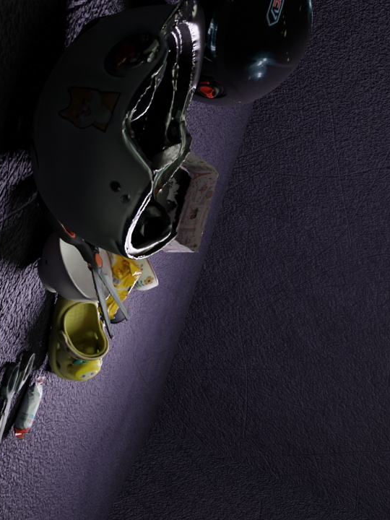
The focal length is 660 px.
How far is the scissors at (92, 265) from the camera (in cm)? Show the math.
Opposite edges: (40, 198), (113, 338)
Actual size across the view ≈ 19.7 cm
Apparent size = sqrt((113 - 40)^2 + (338 - 198)^2) = 158 px
Distance = focal length * actual size / apparent size = 660 * 19.7 / 158 = 82.3 cm
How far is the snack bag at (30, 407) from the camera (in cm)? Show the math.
Opposite edges: (40, 376), (19, 438)
Actual size across the view ≈ 10.3 cm
Apparent size = sqrt((40 - 19)^2 + (438 - 376)^2) = 65 px
Distance = focal length * actual size / apparent size = 660 * 10.3 / 65 = 104.6 cm
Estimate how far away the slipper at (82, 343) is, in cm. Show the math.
Opposite edges: (78, 301), (78, 381)
Actual size across the view ≈ 12.5 cm
Apparent size = 381 - 301 = 80 px
Distance = focal length * actual size / apparent size = 660 * 12.5 / 80 = 103.1 cm
